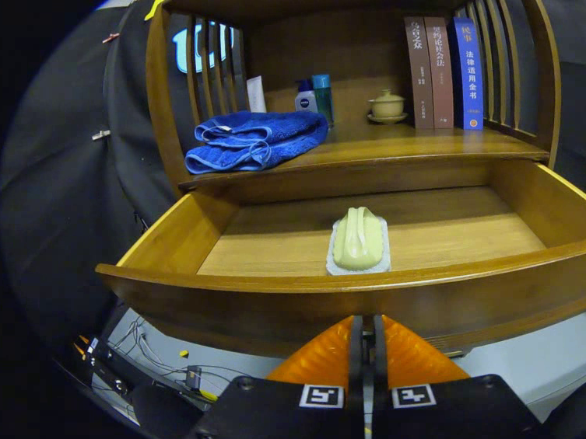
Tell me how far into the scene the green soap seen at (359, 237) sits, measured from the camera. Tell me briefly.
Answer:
28.1 cm or so.
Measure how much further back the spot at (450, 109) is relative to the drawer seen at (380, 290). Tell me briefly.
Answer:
Estimated 22.8 cm.
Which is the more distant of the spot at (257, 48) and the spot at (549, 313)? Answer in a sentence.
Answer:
The spot at (257, 48), it's more distant.
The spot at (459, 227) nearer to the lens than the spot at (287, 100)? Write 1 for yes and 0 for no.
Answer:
1
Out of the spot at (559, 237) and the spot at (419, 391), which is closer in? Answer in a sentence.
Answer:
The spot at (419, 391) sits closer.
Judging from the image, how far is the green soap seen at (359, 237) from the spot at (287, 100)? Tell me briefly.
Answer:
approx 48.0 cm
